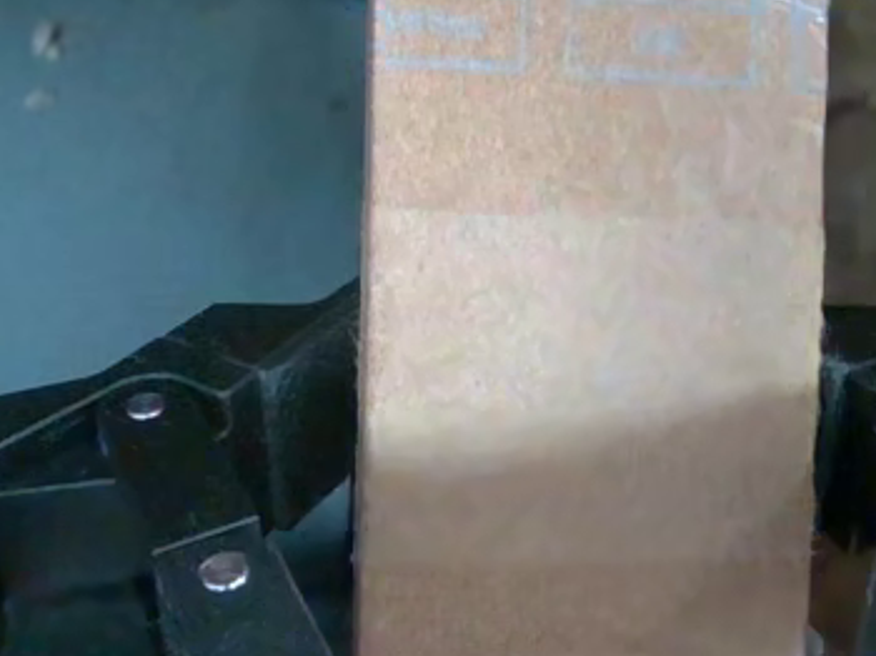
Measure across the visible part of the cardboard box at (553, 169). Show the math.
Actual span ≈ 4.9 cm
Opposite edges: (369, 162), (819, 181)
Span in the image = √((819 - 369)² + (181 - 162)²) = 450 px
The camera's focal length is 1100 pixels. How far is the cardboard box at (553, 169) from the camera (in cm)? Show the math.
Distance = focal length · actual span / span in the image = 1100 · 4.9 / 450 = 12.0 cm
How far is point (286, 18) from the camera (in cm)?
30.4
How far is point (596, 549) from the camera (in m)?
0.119
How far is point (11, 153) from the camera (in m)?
0.296
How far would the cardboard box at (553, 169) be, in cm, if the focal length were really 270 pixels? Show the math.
Distance = focal length · actual span / span in the image = 270 · 4.9 / 450 = 2.9 cm
